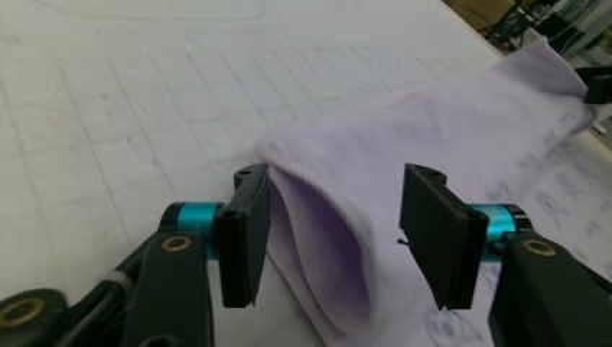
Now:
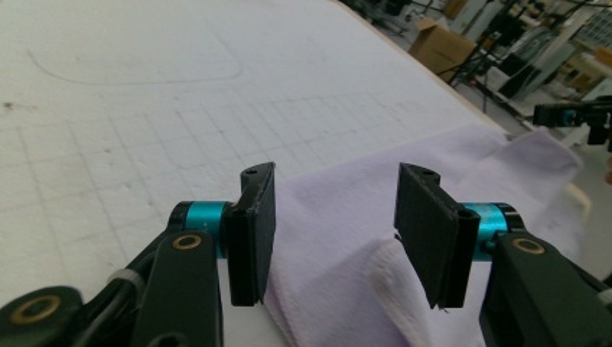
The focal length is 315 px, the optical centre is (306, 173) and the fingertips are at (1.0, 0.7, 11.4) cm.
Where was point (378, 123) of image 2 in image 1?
[417, 81]
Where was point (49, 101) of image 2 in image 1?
[34, 33]
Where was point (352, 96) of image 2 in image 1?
[388, 48]
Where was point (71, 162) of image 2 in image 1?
[60, 108]
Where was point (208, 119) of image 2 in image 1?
[224, 65]
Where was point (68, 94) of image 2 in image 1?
[58, 26]
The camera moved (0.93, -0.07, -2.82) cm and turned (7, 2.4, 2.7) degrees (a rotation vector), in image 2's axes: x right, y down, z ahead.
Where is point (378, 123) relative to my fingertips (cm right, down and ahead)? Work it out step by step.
In image 1: (417, 81)
Lens distortion: small
Without the rotation = (417, 81) rotated by (-7, -2.4, -2.7) degrees = (396, 118)
Parallax in x = 396 − 378 = 18 px
Pixels from centre = 396 − 306 = 90 px
Depth = (focal length × move right − pixels from centre × move ahead) / parallax = (315 × 0.93 − 90 × (-2.82)) / 18 = (292.95 − (-253.8)) / 18 = 546.75 / 18 = 30.4 cm
Right of the camera = (x − centre x) × depth / focal length = (378 − 306) × 30.4 / 315 = 6.9 cm
Down from the camera = (y − centre y) × depth / focal length = (123 − 173) × 30.4 / 315 = -4.8 cm
From the fingertips = (right, down, depth) − fingertips = (6.9, -4.8, 30.4) − (1.0, 0.7, 11.4) = (5.9, -5.5, 19.0) cm
Between the fingers? no
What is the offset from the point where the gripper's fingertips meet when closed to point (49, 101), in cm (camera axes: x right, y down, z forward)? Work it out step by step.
In image 1: (34, 33)
Lens distortion: small
Without the rotation = (34, 33) rotated by (-7, -2.4, -2.7) degrees = (17, 86)
Parallax in x = 17 − 49 = -32 px
Pixels from centre = 17 − 306 = -289 px
Depth = (focal length × move right − pixels from centre × move ahead) / parallax = (315 × 0.93 − (-289) × (-2.82)) / (-32) = (292.95 − 814.98) / (-32) = -522.03 / (-32) = 16.3 cm
Right of the camera ≈ -13.5 cm
Down from the camera ≈ -3.7 cm
From the fingertips = (right, down, depth) − fingertips = (-13.5, -3.7, 16.3) − (1.0, 0.7, 11.4) = (-14.5, -4.4, 4.9) cm
Between the fingers? no
